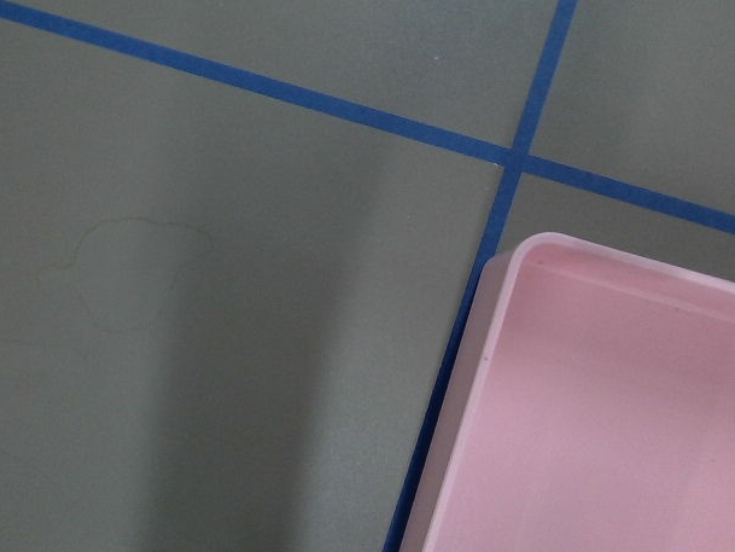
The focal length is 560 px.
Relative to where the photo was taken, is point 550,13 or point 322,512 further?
point 322,512

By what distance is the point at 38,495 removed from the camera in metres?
0.336

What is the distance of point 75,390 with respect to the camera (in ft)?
1.088

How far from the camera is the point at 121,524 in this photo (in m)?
0.335

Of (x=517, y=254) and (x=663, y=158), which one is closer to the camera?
(x=517, y=254)

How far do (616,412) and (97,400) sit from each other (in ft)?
0.996

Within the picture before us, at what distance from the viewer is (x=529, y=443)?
0.322 metres

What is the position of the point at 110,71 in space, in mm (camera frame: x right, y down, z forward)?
(-148, -117, 319)

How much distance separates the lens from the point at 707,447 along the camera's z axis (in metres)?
0.319

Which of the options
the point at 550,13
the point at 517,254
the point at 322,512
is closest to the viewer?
the point at 517,254

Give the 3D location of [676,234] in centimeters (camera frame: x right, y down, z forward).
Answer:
(17.3, -2.3, 31.5)

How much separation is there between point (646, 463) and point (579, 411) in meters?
0.049

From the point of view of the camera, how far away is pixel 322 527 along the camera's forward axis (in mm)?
331

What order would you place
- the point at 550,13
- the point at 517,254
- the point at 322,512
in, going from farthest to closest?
the point at 322,512
the point at 550,13
the point at 517,254

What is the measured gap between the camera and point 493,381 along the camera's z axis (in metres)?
0.320

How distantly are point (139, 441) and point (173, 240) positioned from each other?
122mm

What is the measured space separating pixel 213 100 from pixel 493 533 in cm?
29.8

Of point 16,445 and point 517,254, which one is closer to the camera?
point 517,254

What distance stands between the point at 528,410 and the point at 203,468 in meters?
0.194

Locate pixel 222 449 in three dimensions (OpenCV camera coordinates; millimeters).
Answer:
(-86, 103, 331)

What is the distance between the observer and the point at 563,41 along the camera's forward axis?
310mm

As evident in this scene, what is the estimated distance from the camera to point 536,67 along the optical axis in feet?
1.022

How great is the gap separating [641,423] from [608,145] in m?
0.158
